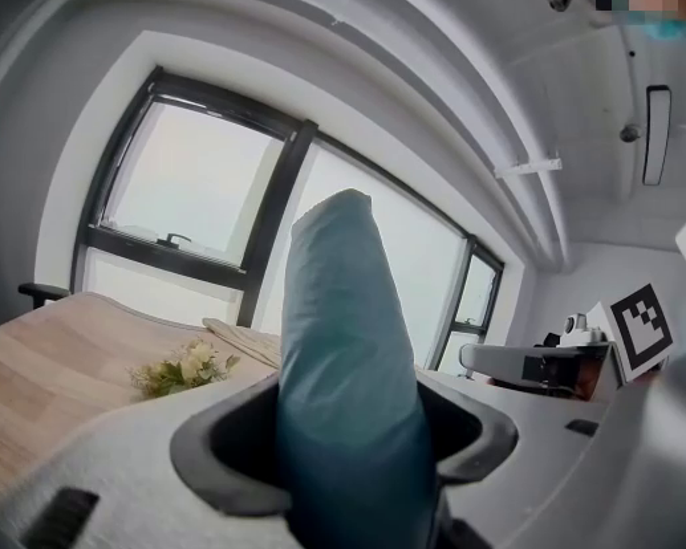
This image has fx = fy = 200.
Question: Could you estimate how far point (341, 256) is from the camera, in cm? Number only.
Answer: 10.8

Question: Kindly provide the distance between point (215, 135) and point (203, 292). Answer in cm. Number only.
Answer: 80.0

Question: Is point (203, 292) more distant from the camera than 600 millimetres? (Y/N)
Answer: Y.

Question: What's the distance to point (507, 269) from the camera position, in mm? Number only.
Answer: 2052

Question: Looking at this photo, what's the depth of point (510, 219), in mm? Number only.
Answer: 1562

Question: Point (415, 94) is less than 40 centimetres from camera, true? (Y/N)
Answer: N.

